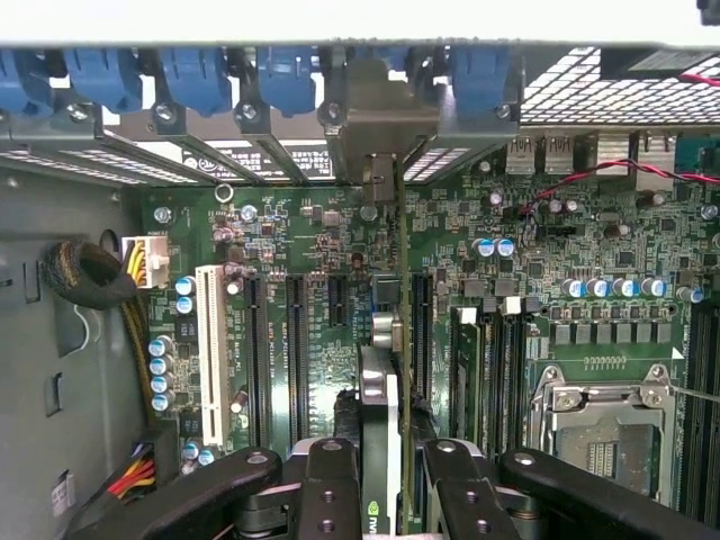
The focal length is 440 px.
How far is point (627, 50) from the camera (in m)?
0.080
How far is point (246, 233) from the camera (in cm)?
21.6
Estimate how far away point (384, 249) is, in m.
0.219
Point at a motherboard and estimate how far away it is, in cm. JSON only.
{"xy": [554, 312], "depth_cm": 22.3}
